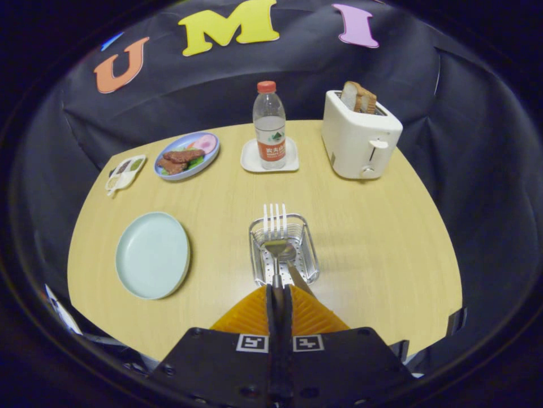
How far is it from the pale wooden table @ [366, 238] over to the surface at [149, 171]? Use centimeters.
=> approx. 62.4 centimetres
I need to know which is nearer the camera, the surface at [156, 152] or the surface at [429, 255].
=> the surface at [429, 255]
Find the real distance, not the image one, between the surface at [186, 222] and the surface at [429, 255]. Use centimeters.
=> approx. 52.0 centimetres
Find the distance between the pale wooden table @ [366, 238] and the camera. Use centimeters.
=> approx. 30.3 centimetres
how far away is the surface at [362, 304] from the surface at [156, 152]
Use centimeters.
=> approx. 77.1 centimetres
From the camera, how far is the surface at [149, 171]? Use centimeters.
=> approx. 47.8 centimetres
